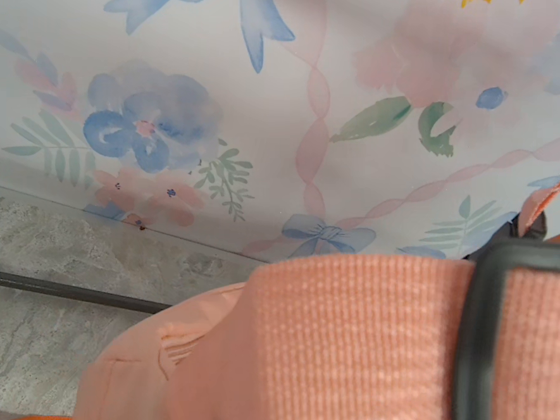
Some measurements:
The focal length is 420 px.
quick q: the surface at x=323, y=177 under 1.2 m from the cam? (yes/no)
yes

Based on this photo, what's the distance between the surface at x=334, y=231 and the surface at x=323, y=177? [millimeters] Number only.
109

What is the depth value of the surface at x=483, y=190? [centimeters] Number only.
60.8

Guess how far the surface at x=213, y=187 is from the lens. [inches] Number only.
21.0

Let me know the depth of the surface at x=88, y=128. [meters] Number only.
0.444

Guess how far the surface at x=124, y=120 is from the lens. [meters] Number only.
0.444

